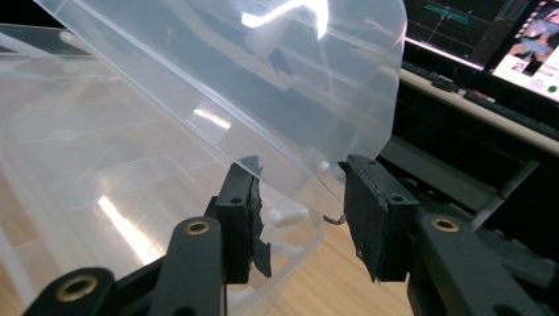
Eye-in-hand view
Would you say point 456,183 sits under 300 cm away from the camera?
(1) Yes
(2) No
1
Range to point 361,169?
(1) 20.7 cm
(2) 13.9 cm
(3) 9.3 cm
3
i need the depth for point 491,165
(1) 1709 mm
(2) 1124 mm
1
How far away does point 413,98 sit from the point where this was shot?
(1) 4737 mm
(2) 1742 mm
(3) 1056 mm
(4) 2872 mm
3
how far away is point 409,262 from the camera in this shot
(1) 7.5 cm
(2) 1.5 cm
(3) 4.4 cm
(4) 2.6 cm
1
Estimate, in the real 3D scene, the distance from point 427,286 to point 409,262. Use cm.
0.8 cm.
